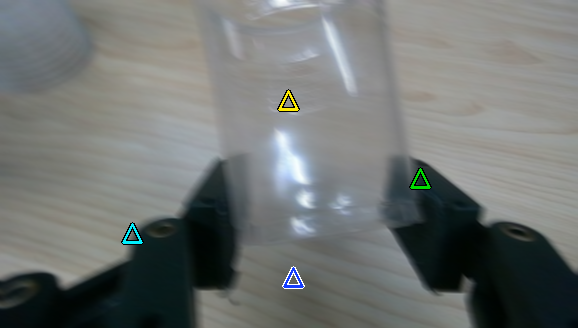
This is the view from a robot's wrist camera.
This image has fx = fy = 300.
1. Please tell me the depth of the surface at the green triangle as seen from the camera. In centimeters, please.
8.4cm
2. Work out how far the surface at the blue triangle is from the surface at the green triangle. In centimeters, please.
8.9cm
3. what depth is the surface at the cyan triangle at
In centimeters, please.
15.5cm
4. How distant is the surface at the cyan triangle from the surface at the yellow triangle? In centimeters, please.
12.5cm
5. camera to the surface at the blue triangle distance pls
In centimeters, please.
14.7cm
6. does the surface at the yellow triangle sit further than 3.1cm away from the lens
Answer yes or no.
Yes
